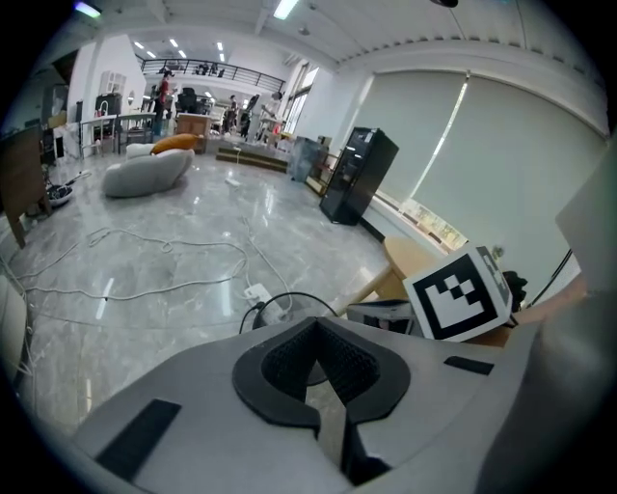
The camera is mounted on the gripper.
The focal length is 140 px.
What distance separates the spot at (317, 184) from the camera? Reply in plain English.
It's 238cm away.
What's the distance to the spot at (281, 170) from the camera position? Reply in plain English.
Roughly 289cm from the viewpoint.
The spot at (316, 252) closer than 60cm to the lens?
no
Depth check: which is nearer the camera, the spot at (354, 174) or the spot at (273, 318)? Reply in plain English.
The spot at (273, 318) is in front.
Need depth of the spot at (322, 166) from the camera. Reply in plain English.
Depth: 247cm.
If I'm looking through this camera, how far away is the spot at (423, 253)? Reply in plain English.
54cm.
